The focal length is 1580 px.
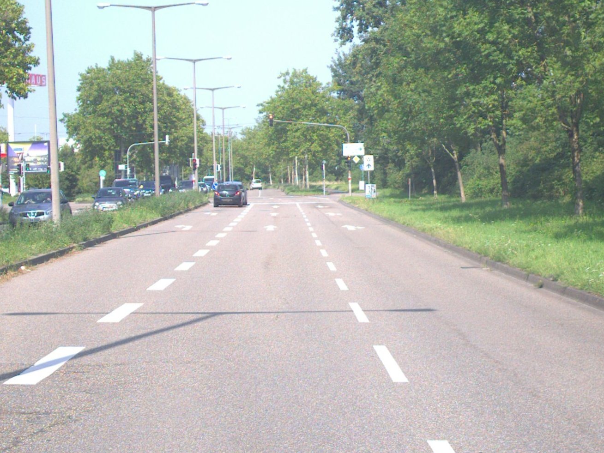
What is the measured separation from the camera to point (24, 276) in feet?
90.9

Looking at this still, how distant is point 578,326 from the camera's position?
58.8 ft

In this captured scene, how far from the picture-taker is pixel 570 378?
1262 centimetres

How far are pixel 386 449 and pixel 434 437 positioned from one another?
60 centimetres

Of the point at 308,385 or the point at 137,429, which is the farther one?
the point at 308,385

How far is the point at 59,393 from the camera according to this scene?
1197cm

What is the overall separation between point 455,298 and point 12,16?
163 ft

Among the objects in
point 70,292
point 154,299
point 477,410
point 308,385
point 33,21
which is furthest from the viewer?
point 33,21

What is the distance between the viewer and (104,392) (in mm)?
12056

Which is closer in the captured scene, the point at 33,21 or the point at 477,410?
the point at 477,410

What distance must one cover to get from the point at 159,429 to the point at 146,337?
6305 mm

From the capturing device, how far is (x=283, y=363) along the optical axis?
549 inches

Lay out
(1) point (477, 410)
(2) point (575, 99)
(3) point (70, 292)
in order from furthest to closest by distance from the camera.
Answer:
(2) point (575, 99) > (3) point (70, 292) > (1) point (477, 410)

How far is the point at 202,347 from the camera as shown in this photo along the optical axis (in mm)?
15472

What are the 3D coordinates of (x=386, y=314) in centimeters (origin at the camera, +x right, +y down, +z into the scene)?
(104, 108, 1948)

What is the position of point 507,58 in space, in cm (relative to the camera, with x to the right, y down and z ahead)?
(553, -450, 4245)

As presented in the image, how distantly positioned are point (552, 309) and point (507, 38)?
79.1ft

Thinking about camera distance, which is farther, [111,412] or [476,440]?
[111,412]

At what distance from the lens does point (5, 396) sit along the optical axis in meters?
11.7

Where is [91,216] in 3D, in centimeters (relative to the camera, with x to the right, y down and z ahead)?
(-539, -24, 4055)

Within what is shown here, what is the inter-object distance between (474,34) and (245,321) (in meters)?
26.0

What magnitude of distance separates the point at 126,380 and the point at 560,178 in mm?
53202

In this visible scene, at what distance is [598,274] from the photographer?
22.4 meters
